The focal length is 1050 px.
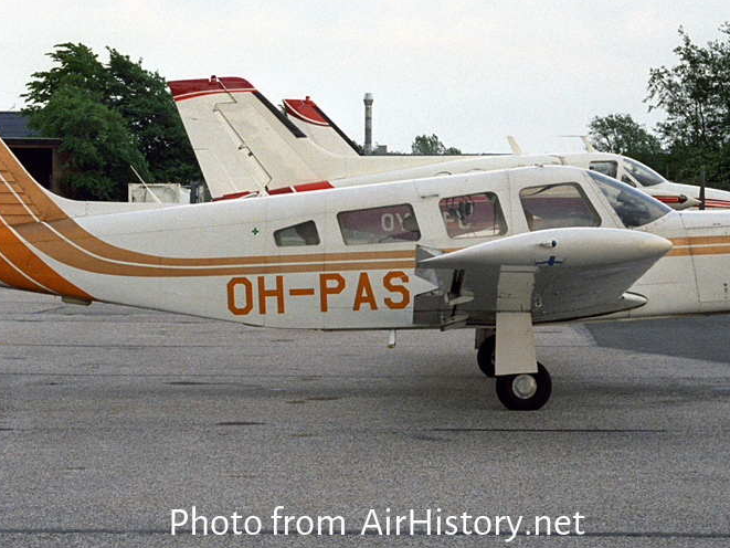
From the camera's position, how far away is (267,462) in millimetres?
6909

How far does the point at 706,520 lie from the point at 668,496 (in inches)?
18.9

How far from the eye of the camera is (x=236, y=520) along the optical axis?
18.3 ft

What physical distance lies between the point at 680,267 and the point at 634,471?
2.94 metres

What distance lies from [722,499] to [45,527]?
145 inches

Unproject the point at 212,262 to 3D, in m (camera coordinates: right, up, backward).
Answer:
(-1.32, 0.10, -9.10)

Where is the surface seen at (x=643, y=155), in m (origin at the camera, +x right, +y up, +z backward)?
(20.76, 8.85, -77.92)

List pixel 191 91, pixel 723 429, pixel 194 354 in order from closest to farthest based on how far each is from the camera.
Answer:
pixel 723 429
pixel 194 354
pixel 191 91

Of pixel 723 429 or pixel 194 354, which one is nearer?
pixel 723 429

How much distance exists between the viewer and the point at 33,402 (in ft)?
29.8

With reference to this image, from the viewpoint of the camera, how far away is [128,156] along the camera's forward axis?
2162 inches

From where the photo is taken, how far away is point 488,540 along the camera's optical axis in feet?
17.3

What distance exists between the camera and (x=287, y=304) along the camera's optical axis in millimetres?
9033

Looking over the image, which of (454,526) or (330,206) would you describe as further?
(330,206)

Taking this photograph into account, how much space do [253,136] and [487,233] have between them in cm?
1125

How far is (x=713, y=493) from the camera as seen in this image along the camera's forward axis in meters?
6.11

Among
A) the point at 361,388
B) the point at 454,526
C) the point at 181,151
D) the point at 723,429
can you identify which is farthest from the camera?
the point at 181,151

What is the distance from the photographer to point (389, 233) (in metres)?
9.02

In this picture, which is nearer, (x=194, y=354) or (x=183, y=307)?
(x=183, y=307)

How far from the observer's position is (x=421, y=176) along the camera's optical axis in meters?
16.4

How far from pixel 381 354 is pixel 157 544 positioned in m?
6.91

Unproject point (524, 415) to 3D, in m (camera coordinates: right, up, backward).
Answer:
(1.27, -1.13, -8.40)

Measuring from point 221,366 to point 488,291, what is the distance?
3837 millimetres
